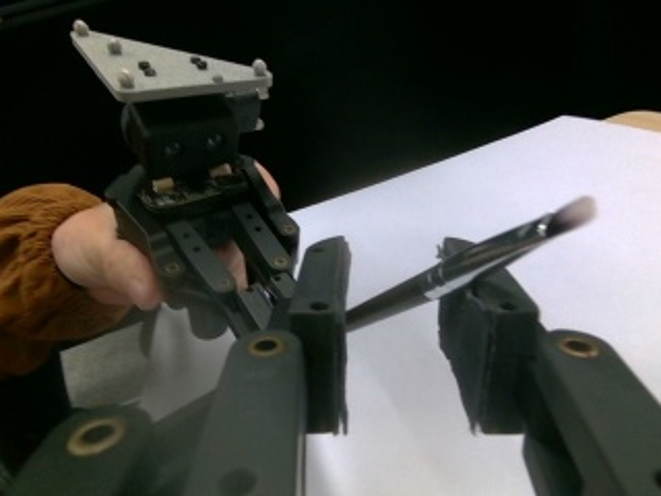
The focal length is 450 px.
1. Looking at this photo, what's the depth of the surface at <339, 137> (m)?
0.838 metres
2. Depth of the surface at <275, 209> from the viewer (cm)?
21.5 centimetres
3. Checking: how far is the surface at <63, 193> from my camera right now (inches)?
11.1 inches
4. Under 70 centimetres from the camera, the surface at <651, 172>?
Yes
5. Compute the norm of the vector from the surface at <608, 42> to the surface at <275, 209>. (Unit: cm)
98.1 centimetres
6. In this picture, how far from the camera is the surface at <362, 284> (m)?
0.341 metres
